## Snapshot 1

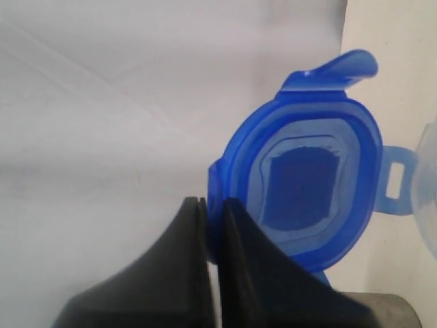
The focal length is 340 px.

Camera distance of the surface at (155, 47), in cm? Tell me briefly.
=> Roughly 39.1 cm from the viewpoint.
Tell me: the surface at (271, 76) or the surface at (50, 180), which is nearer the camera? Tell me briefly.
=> the surface at (50, 180)
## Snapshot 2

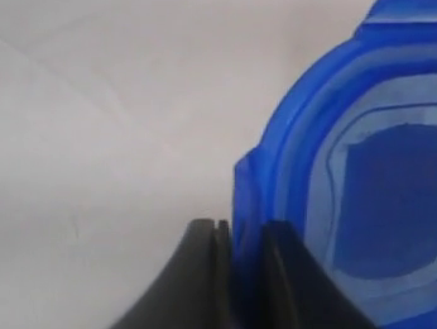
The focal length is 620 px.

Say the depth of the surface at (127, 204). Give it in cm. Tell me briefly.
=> I'd estimate 41.9 cm.
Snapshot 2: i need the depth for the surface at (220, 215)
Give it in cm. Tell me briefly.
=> It's about 43.6 cm away.
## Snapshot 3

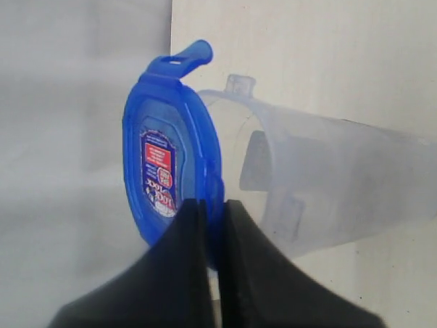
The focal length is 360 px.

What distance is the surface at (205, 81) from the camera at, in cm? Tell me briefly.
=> About 44.7 cm from the camera.
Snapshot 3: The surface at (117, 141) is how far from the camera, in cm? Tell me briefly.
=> Somewhere near 48.1 cm.
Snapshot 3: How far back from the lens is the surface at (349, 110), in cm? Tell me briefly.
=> 28.2 cm, roughly.
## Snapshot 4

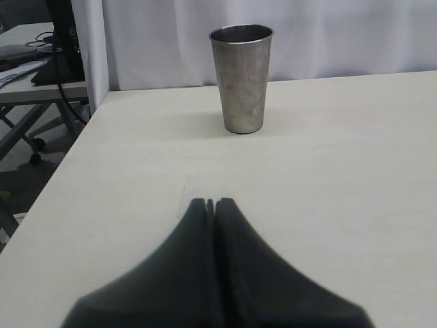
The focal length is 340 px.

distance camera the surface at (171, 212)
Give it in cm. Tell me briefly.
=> It's 38.8 cm away.
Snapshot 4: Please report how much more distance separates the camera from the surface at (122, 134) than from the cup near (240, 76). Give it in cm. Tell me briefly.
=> About 8.6 cm.
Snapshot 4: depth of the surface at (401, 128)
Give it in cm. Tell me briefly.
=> Its depth is about 50.1 cm.
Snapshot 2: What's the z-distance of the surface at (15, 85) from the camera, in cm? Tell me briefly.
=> The depth is 39.1 cm.
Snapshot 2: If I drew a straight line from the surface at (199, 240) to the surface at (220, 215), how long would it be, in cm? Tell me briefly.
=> 32.7 cm
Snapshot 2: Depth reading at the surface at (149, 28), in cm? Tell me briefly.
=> The depth is 40.8 cm.
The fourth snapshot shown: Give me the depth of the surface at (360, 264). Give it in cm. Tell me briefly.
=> About 31.5 cm from the camera.
